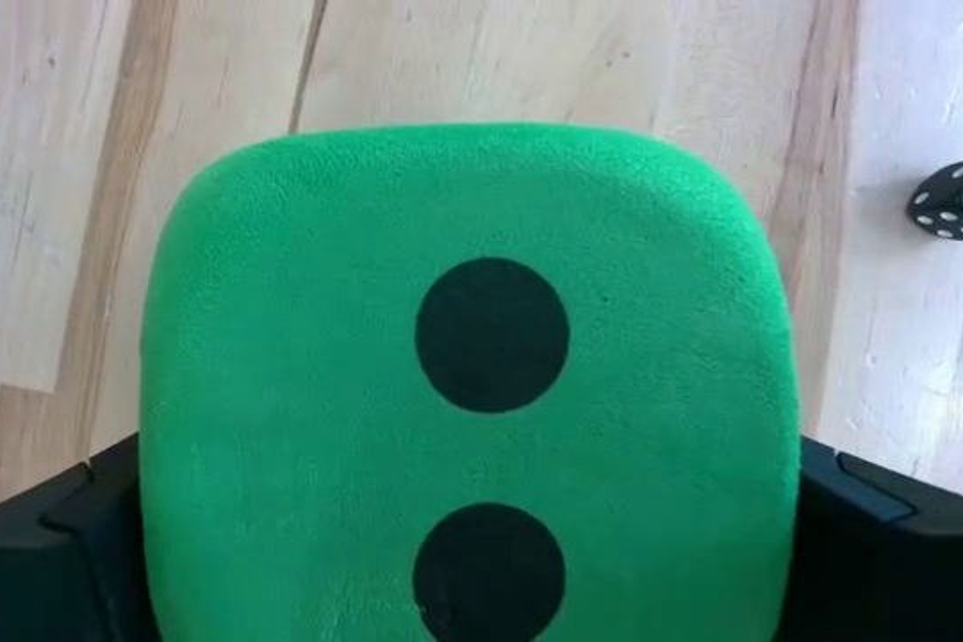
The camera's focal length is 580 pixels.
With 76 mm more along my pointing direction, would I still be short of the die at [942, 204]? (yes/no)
no
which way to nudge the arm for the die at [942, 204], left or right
right
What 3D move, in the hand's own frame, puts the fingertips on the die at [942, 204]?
118 mm to the right / 33 mm up / 42 mm forward
